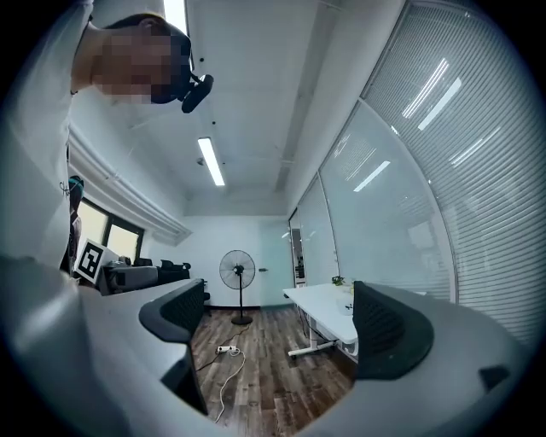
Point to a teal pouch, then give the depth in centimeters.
I can't tell, because I don't see any teal pouch.

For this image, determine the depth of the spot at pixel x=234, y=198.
370 cm.

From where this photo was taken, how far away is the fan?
239 cm.

